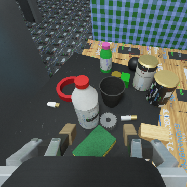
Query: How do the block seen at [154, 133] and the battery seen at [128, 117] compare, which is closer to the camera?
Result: The block.
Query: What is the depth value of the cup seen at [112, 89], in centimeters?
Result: 46.4 cm.
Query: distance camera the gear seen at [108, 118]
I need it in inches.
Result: 16.1 in.
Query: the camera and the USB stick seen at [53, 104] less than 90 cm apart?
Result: Yes.
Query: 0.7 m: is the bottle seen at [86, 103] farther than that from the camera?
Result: No.
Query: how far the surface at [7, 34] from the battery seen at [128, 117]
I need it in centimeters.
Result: 65.3 cm.
